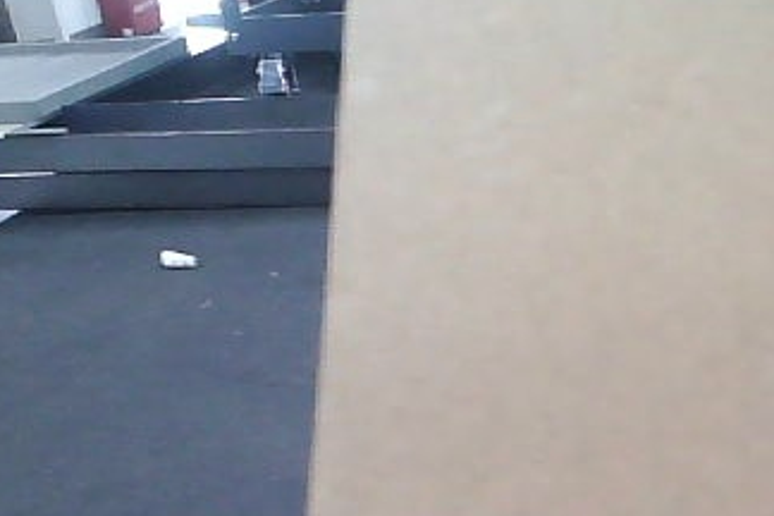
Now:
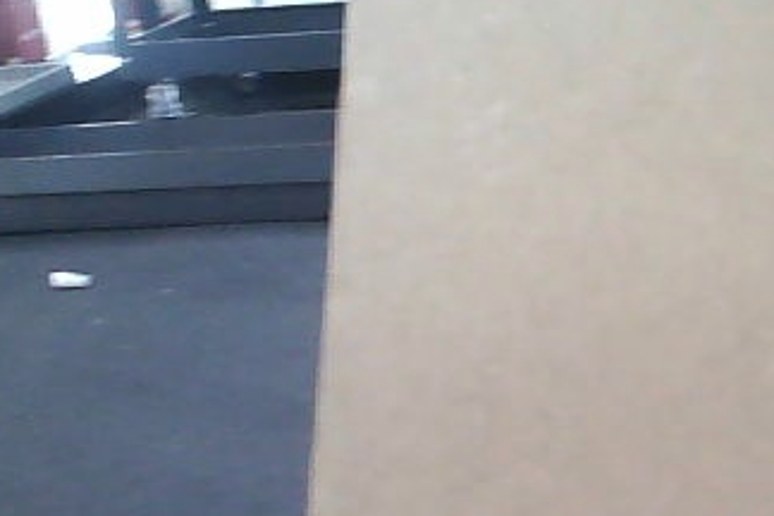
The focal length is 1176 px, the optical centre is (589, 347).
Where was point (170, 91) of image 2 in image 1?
[280, 67]
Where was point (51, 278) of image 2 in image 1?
[161, 257]
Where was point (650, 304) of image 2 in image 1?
moved
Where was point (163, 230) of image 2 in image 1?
[271, 210]
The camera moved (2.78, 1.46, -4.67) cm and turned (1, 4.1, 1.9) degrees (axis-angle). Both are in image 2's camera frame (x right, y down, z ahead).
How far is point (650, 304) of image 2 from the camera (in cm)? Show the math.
Same point in image 1: it moved, so can't triangulate
Depth: about 9.5 cm
